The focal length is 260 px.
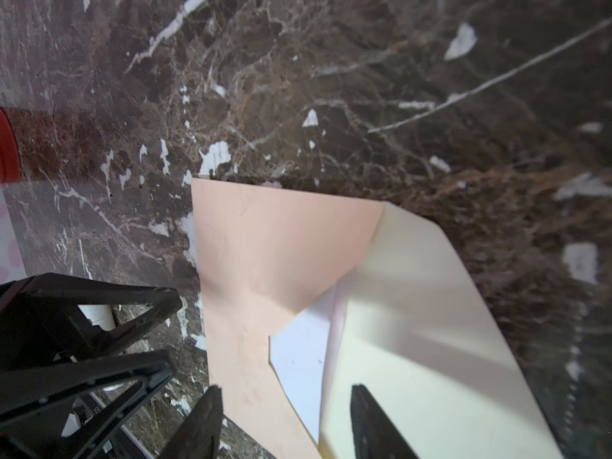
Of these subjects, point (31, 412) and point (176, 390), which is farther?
point (176, 390)

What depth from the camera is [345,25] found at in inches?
3.69

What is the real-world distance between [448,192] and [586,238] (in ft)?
0.12

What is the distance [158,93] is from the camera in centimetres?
14.7

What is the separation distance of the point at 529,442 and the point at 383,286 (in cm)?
6.7

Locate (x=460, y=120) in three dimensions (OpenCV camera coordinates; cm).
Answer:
(4.8, -3.2, 8.5)

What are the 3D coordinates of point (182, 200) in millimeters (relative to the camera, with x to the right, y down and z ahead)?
(-79, -17, 158)

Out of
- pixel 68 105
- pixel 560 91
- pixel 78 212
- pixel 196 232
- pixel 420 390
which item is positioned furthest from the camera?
pixel 78 212

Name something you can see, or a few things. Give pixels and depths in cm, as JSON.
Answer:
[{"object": "white letter", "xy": [301, 358], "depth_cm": 13.7}]

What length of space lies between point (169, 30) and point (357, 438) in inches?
7.55

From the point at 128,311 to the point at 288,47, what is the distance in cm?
25.2

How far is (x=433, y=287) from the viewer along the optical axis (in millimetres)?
99

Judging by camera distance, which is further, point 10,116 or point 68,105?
point 10,116

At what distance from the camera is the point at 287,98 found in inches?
4.32

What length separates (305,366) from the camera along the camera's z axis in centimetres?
13.7

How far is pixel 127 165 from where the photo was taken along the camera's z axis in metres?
0.18

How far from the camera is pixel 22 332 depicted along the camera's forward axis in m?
0.12

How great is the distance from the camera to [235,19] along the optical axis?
113 mm
